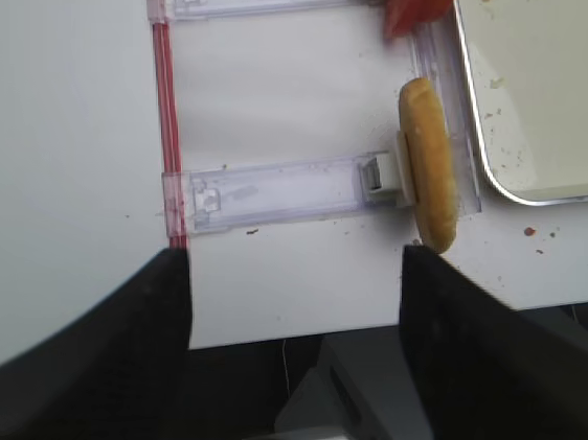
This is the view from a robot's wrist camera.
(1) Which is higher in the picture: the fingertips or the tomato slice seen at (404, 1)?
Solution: the tomato slice seen at (404, 1)
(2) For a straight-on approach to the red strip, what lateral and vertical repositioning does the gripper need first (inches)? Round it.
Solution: left by 3 in, up by 1 in
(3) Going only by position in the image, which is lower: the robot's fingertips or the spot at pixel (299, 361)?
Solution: the spot at pixel (299, 361)
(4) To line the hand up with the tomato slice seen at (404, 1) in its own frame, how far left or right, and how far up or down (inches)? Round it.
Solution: right by 3 in, up by 2 in
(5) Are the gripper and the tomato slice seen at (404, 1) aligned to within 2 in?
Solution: nope
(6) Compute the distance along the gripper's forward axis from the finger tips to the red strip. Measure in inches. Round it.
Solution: 9 in
